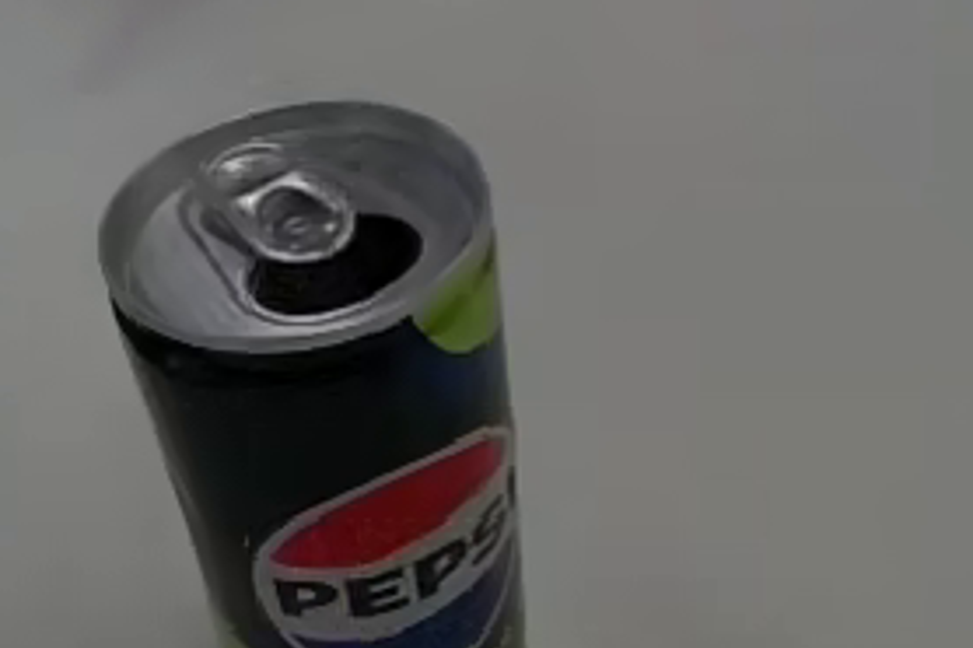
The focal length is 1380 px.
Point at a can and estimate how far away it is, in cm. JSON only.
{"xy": [320, 348], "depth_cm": 16.3}
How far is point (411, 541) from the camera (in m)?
0.19
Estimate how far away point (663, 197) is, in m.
0.34
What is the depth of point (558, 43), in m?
0.40
